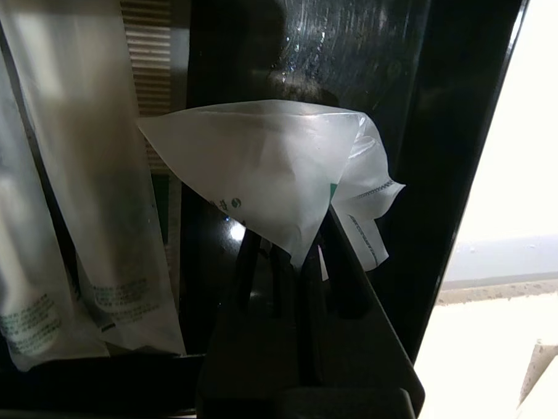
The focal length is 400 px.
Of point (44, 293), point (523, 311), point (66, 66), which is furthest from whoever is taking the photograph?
point (523, 311)

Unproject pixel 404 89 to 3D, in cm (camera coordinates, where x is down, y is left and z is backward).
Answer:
(-4.5, -4.6, -15.2)

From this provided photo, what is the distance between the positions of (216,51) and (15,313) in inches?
4.36

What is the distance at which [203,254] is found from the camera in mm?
167

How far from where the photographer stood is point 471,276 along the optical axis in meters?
0.216

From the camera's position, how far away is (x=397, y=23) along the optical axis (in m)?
0.144

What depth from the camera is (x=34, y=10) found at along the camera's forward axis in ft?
0.347

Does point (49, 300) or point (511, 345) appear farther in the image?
point (511, 345)

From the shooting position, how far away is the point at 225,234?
0.545 feet

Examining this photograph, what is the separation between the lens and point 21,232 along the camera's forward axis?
128mm

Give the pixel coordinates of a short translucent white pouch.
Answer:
(269, 173)

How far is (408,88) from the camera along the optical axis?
152 mm

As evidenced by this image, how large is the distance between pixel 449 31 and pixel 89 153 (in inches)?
4.87

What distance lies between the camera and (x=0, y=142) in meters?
0.119

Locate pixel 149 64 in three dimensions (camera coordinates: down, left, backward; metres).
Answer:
(-0.047, 0.043, -0.130)

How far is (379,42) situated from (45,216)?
5.19 inches

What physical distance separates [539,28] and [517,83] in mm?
22

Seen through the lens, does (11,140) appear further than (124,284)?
No
